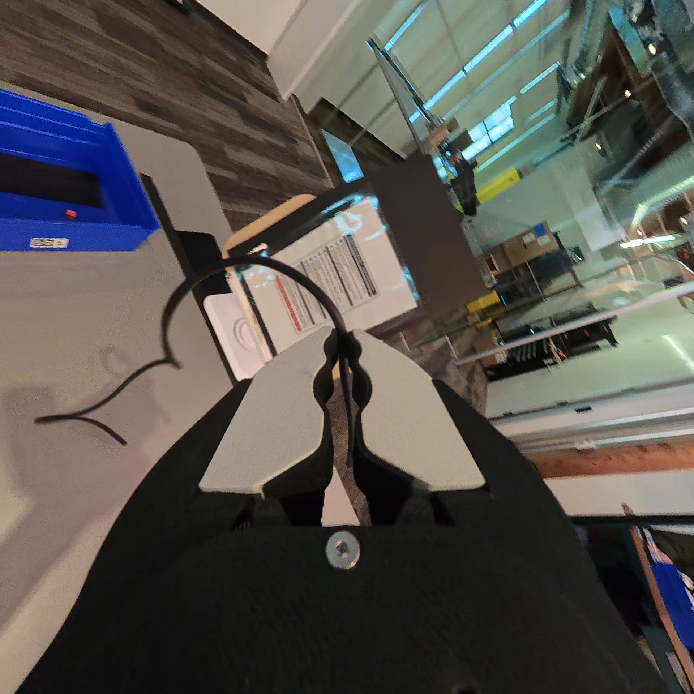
Measured point to point, the blue bin located at (64,188) and the table located at (75,319) are 25.5 cm apart.
The camera's distance to the table located at (75,319) comes out to 47.9 cm.
The camera's distance to the blue bin located at (64,188) comes out to 52.6 cm.
The point at (291,256) appears at a camera distance of 54.9 cm.
The point at (267,255) appears at a camera distance of 56.0 cm.
Measured from the camera, the farther of the point at (650,212) and the point at (608,382) is the point at (650,212).
